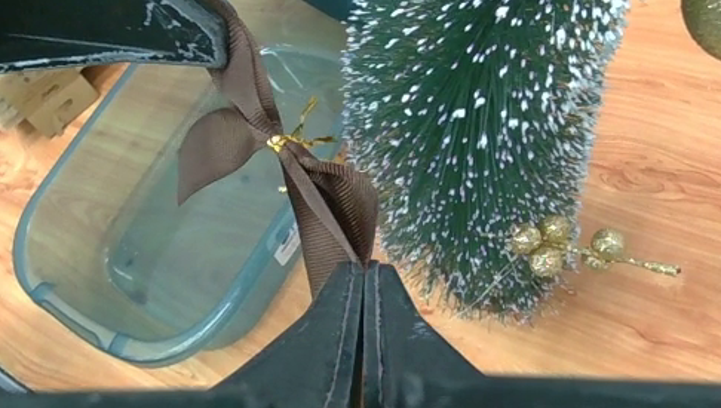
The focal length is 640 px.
The z-distance from the camera to the gold berry sprig near [561, 244] is 28 cm.
The z-distance from the camera to point [568, 321] is 45 cm.
The z-distance from the camera to point [377, 387] is 8 cm.
